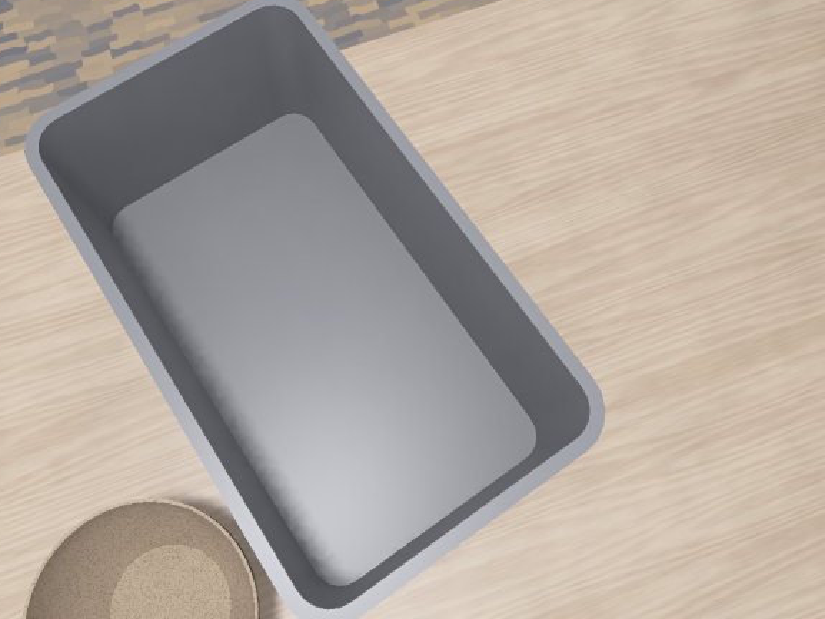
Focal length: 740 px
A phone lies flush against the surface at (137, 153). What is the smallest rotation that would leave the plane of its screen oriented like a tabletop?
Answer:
90 degrees
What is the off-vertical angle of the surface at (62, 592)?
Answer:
19 degrees
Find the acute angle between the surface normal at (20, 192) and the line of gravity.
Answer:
0 degrees
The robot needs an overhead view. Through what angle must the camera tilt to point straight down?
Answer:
16 degrees
